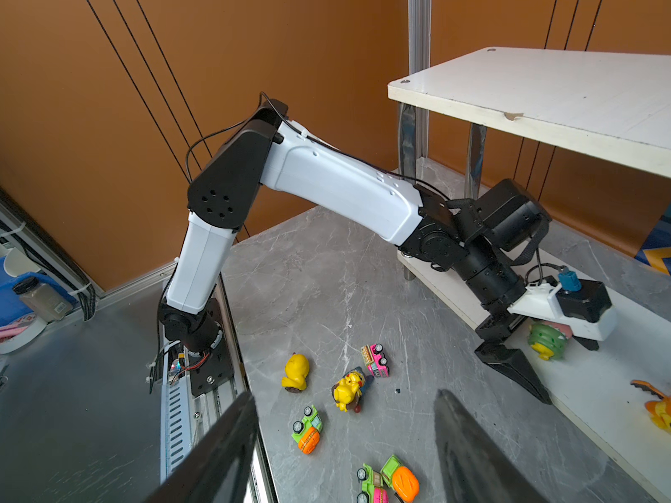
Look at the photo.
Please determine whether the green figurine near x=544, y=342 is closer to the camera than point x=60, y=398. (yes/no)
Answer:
yes
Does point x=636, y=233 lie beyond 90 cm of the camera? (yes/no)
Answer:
no
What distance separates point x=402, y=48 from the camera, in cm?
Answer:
~76.4 cm
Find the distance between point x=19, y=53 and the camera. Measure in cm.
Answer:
~48.3 cm
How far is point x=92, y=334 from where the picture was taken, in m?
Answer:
~0.650 m
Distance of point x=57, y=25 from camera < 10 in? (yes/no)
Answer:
no
